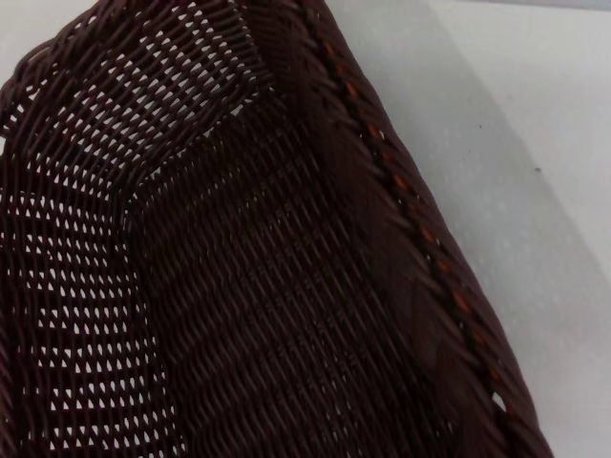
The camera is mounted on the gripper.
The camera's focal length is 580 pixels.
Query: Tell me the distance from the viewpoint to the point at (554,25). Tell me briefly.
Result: Depth: 27.7 cm.
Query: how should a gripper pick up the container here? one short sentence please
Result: pinch it firmly by the thick braided rim and lift it slowly so it stays level.
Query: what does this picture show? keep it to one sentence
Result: it shows a close view down into an empty dark brown wicker-style basket sitting on a white surface, with its shadow falling to the right.
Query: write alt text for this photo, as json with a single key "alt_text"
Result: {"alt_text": "an empty dark brown woven basket on a white surface, seen from above"}
